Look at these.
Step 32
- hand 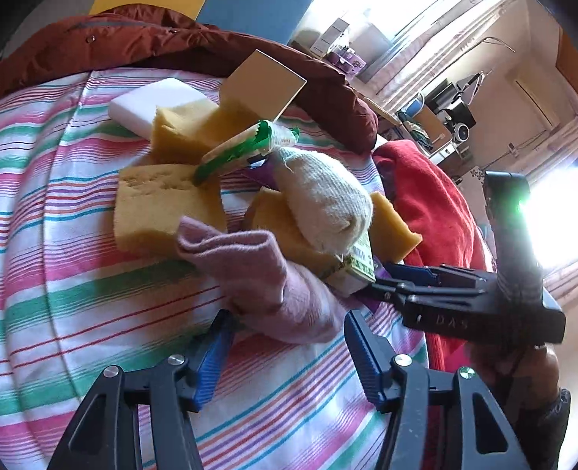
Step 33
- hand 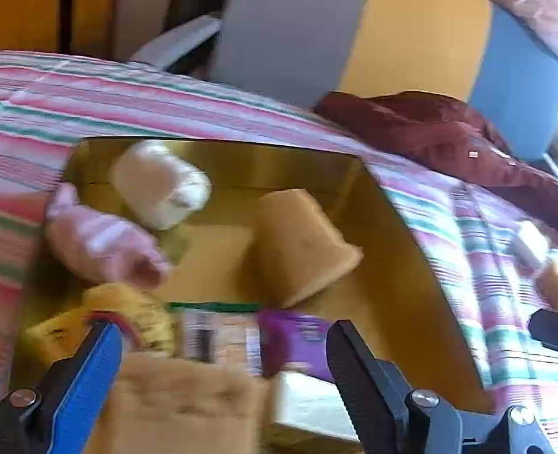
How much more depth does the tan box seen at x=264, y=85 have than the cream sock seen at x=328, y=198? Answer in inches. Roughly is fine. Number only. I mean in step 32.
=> 1
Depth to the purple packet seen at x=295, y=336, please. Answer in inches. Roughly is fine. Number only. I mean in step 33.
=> 9
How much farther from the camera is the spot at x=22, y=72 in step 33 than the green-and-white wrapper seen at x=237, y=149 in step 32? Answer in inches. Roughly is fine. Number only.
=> 13
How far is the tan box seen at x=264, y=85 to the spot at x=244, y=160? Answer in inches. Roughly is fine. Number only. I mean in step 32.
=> 3
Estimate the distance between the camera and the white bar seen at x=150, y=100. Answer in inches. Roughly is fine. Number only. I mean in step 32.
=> 6
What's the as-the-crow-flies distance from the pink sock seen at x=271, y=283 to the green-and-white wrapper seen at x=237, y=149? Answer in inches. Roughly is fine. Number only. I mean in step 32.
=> 3
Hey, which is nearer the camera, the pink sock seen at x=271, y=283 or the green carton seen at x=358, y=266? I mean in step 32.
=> pink sock
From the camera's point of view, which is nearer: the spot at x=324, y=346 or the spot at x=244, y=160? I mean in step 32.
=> spot at x=244, y=160
